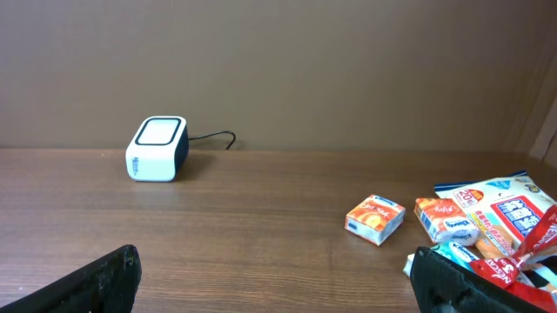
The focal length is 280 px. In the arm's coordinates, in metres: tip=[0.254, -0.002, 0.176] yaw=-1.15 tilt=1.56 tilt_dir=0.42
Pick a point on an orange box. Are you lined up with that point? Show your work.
Orange box: at (374, 218)
Where the gripper would land if lowered straight down: below the image
Offset right in the image ≈ 0.127 m
Offset up in the image ≈ 0.228 m
Image right, in the arm's axes = (cos(yaw), sin(yaw)) = (cos(-1.15), sin(-1.15)) = (0.408, -0.913)
Image up, in the arm's axes = (-sin(yaw), cos(yaw)) = (0.913, 0.408)
Move = offset right × image right + offset up × image up = 0.127 × (0.408, -0.913) + 0.228 × (0.913, 0.408) = (0.260, -0.023) m
New position = tip + move = (0.254, -0.002) + (0.260, -0.023) = (0.514, -0.025) m
Length of the move = √(0.260² + (-0.023)²) = 0.261 m
Lined up (within 0.02 m)? 0.261 ≥ 0.02, so no
